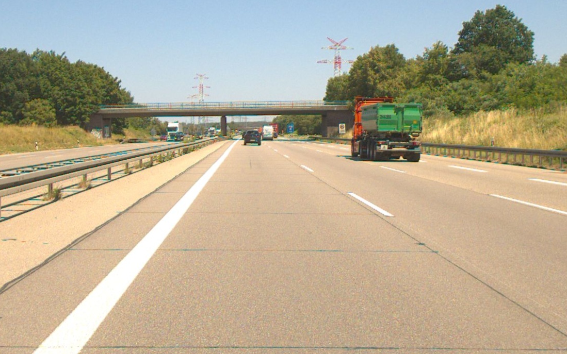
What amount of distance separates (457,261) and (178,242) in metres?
3.78

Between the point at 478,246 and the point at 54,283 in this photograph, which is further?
the point at 478,246

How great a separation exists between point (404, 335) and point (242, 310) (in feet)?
5.06

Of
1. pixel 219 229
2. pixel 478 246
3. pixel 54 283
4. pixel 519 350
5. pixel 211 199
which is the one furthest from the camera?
pixel 211 199

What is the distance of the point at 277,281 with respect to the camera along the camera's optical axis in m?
8.67

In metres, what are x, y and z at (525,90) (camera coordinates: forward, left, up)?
(73.29, -21.24, 7.24)

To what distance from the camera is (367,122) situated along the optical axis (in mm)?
50801

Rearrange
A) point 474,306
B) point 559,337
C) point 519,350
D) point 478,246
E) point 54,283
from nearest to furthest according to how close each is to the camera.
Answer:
1. point 519,350
2. point 559,337
3. point 474,306
4. point 54,283
5. point 478,246

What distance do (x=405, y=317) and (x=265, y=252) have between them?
3853mm

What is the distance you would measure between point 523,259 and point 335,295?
343 centimetres

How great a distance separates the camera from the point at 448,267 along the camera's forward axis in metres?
9.70

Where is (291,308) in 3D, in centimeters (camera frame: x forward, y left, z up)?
(728, -6, -109)

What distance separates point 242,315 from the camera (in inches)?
277

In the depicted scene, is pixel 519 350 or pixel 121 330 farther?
pixel 121 330

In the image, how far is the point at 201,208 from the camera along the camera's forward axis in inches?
654

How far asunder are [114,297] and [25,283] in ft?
4.02

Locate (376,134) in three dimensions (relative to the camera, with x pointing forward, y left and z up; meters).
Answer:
(49.74, -5.56, 2.45)

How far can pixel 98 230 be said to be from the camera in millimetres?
12756

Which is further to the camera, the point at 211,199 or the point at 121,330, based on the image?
the point at 211,199

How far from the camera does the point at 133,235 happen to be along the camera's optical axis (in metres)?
12.2

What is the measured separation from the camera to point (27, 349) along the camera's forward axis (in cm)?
585

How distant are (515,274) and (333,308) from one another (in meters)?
2.85

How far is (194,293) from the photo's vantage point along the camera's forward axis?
788 cm
